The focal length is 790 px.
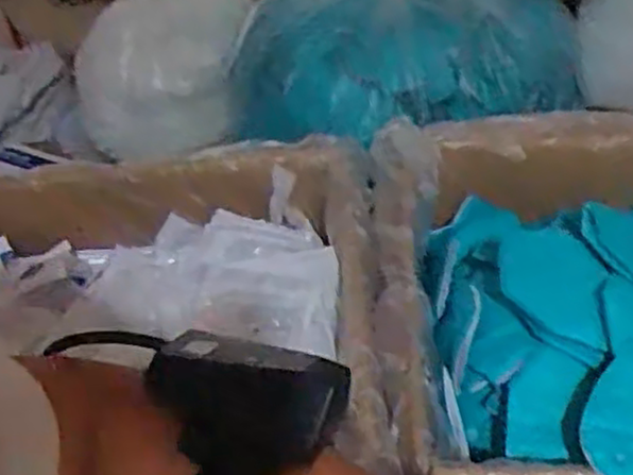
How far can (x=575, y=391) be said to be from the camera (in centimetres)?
63.5

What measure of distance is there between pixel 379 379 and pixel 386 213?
22.2 centimetres

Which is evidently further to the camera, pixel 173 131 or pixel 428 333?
pixel 173 131

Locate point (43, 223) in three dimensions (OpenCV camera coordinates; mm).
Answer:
(-313, -16, 912)

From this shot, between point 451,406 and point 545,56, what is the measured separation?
1.216 m

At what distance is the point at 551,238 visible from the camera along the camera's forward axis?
71.3 cm

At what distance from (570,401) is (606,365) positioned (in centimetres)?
4.2

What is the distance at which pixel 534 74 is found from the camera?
5.145ft

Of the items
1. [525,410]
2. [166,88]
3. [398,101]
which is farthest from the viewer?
[166,88]

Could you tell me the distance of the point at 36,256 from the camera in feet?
2.915

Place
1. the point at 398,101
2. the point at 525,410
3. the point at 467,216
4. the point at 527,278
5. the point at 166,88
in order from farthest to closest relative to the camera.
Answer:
the point at 166,88 → the point at 398,101 → the point at 467,216 → the point at 527,278 → the point at 525,410

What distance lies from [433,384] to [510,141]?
0.351 metres

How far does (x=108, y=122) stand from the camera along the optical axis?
1.699 m

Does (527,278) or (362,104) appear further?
(362,104)

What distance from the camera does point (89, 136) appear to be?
1.700 m

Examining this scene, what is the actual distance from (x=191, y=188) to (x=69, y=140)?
90.5 cm

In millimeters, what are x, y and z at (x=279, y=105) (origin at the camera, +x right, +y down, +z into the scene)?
(-74, -269, 1613)

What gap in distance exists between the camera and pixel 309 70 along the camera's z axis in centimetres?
156.2

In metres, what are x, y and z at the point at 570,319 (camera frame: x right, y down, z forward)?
(0.218, 0.070, 0.668)

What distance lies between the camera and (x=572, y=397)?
2.077ft

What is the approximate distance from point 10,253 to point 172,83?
857 mm

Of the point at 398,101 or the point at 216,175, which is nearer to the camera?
the point at 216,175

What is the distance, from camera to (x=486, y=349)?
670mm
